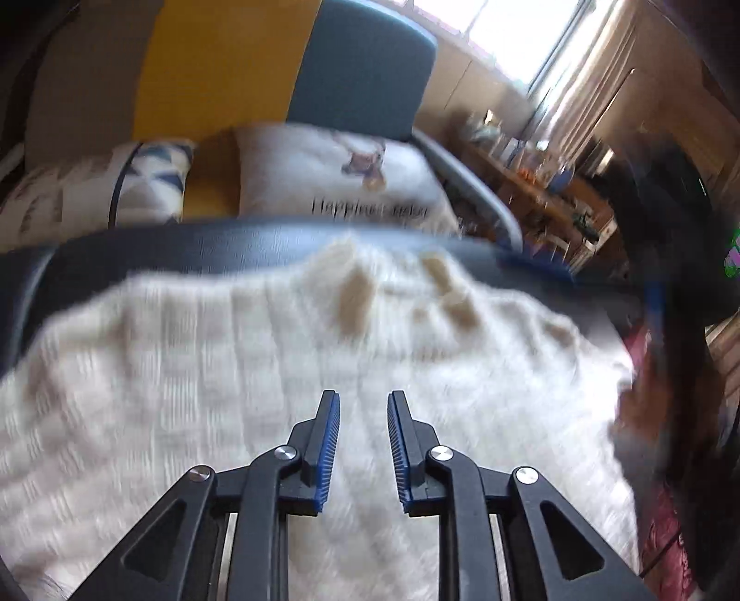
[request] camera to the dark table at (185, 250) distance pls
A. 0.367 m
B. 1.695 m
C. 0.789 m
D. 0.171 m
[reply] D. 0.171 m
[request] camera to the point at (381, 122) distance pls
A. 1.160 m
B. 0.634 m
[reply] B. 0.634 m
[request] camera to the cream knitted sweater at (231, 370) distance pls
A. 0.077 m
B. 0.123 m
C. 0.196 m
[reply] B. 0.123 m
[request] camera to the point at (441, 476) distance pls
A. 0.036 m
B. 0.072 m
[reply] B. 0.072 m
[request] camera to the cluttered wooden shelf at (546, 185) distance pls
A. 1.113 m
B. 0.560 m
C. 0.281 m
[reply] A. 1.113 m
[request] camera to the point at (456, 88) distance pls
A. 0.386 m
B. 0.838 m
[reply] B. 0.838 m
